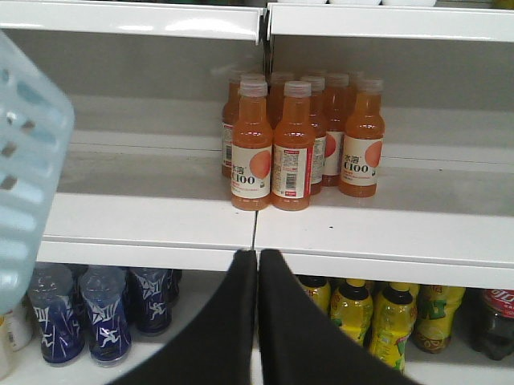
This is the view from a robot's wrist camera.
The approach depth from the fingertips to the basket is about 14.4 cm.
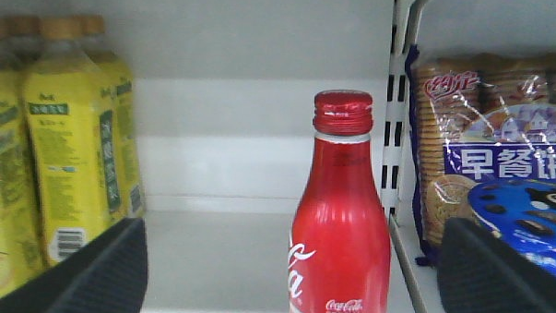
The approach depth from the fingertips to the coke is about 9.1 cm.
